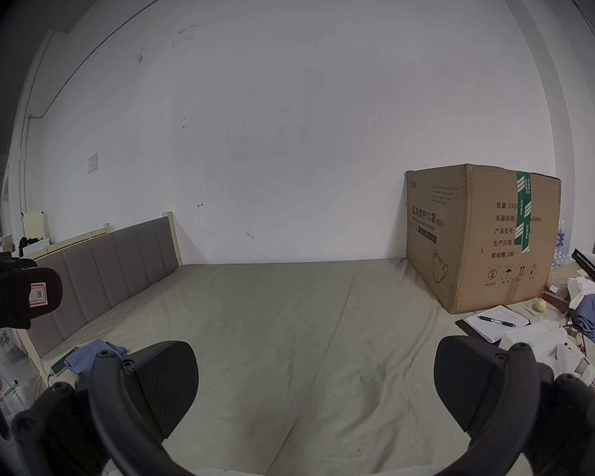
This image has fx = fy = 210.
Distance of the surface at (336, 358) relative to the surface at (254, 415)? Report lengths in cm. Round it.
25cm
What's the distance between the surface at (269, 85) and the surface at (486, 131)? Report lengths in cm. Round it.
135cm
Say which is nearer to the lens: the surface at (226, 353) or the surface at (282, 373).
the surface at (282, 373)
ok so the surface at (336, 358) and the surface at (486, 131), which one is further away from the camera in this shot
the surface at (486, 131)
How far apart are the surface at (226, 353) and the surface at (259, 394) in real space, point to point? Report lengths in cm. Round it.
18cm
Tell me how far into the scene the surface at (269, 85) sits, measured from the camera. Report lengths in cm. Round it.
104cm
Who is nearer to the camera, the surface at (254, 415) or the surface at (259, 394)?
the surface at (254, 415)
